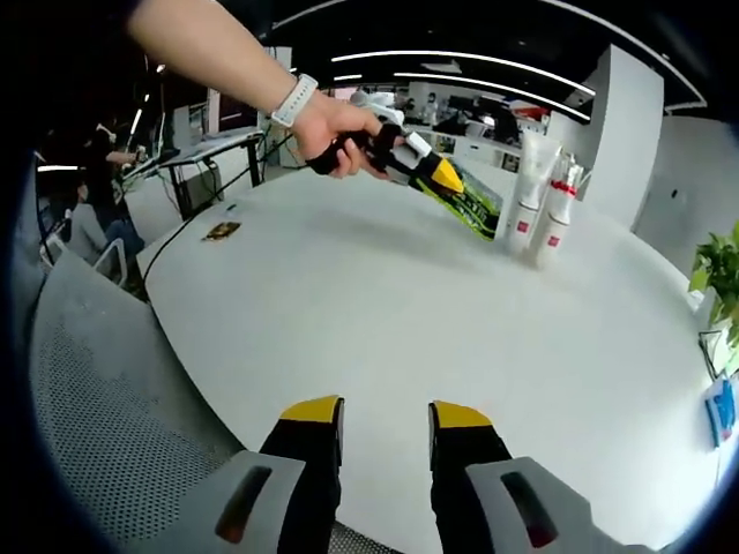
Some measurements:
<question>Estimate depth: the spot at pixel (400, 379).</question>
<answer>Close to 17.6 cm.</answer>
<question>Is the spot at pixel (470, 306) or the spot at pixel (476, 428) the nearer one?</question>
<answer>Should be the spot at pixel (476, 428).</answer>
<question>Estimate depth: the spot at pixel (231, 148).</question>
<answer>50.4 cm from the camera.</answer>
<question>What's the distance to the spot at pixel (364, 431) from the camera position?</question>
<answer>14.4 cm or so.</answer>
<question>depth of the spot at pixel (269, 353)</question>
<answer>I'd estimate 18.3 cm.</answer>
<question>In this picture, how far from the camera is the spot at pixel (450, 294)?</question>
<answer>Roughly 25.1 cm.</answer>
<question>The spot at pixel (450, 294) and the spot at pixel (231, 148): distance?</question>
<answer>About 69.5 cm apart.</answer>
